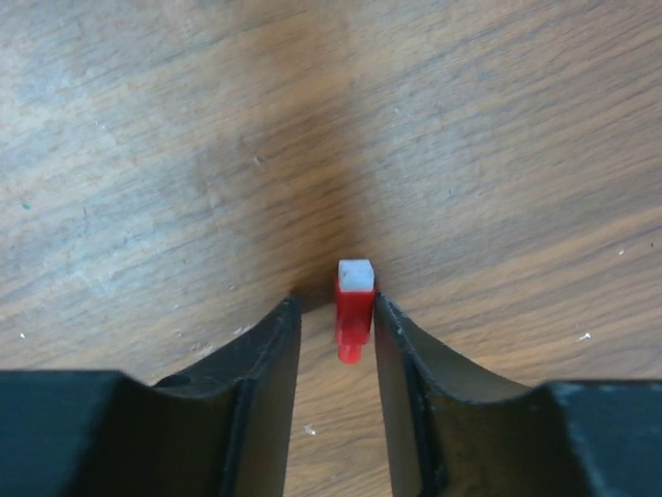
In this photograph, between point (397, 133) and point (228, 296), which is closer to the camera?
point (397, 133)

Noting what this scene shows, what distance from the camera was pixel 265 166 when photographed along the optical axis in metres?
0.126

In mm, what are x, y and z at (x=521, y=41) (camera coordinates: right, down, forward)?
(53, -62, 116)

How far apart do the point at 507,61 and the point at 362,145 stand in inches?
1.92

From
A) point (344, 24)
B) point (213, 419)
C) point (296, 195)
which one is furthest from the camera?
point (296, 195)

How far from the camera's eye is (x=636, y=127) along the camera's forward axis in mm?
133

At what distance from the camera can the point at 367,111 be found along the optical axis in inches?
4.78

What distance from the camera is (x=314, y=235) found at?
0.457 feet

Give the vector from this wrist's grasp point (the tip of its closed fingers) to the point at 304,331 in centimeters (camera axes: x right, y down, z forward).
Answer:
(-1.2, 1.2, 0.9)

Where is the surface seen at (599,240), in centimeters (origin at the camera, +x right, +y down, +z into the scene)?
(9.9, -0.5, 15.3)

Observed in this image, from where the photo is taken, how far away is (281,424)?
0.101 meters

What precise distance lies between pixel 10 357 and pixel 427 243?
16.0cm

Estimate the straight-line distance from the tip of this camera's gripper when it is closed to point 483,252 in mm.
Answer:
58

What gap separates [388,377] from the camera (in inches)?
4.07

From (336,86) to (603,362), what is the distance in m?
0.172

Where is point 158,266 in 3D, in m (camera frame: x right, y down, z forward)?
(-0.062, 0.004, 0.138)

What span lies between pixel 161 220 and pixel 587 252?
155 millimetres

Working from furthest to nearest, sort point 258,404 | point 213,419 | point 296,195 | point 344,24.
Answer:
point 296,195
point 344,24
point 258,404
point 213,419

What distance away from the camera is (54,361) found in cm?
15.3

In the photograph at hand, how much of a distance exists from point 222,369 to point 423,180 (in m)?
0.087

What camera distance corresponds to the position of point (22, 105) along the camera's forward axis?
0.363ft

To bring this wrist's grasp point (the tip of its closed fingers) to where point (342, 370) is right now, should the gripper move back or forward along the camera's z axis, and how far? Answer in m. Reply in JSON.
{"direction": "forward", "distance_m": 0.021}

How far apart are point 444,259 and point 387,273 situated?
0.071 feet

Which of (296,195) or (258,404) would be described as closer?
(258,404)

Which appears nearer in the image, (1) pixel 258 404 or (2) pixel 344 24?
(1) pixel 258 404

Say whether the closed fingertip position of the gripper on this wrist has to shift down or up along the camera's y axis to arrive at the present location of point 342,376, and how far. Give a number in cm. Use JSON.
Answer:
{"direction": "down", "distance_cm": 3.3}

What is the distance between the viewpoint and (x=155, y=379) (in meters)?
0.162
